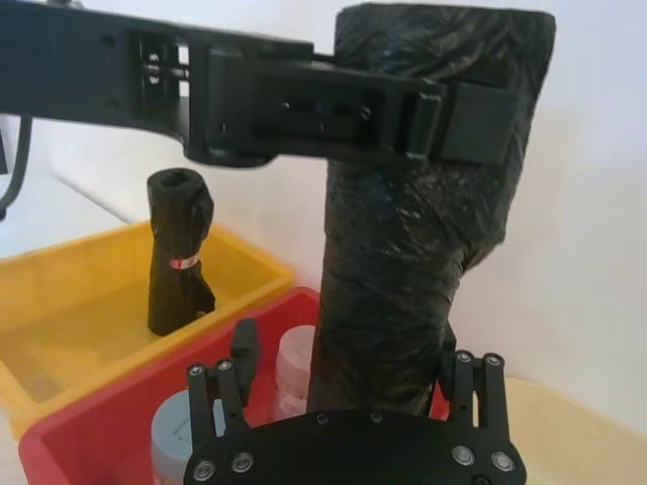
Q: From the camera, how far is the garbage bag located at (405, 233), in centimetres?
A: 10.4
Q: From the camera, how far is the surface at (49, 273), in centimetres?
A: 35.7
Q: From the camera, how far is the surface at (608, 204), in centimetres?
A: 25.3
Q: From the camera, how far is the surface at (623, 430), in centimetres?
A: 28.0
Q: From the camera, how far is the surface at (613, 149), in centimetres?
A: 24.2
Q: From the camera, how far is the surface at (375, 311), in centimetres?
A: 11.8
